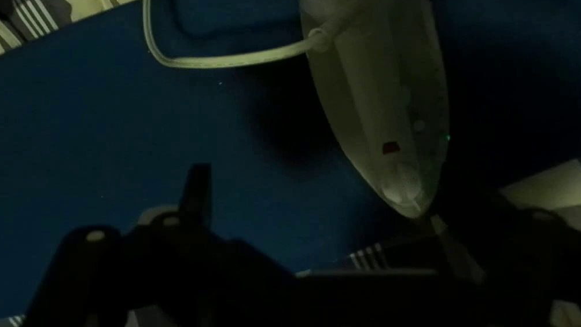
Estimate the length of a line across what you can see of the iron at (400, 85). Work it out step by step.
Real size ≈ 10.9 cm
Edge pixels: (323, 108), (445, 73)
Size in pixels = √((445 - 323)² + (108 - 73)²) = 127 px
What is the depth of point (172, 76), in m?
0.46
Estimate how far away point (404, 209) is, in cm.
32.4
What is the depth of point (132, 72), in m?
0.47
